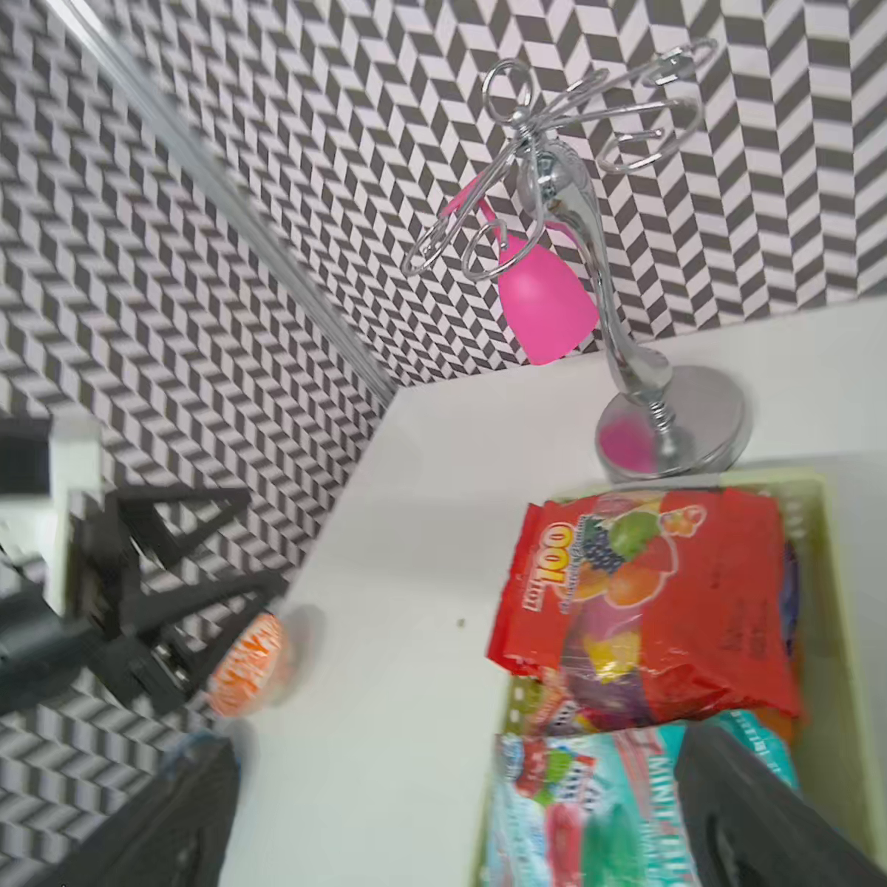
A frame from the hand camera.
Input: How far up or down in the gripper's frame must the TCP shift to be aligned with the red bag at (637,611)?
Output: 12.1 centimeters down
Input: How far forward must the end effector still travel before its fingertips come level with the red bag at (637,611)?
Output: About 16.9 centimeters
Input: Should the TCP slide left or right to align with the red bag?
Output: Right
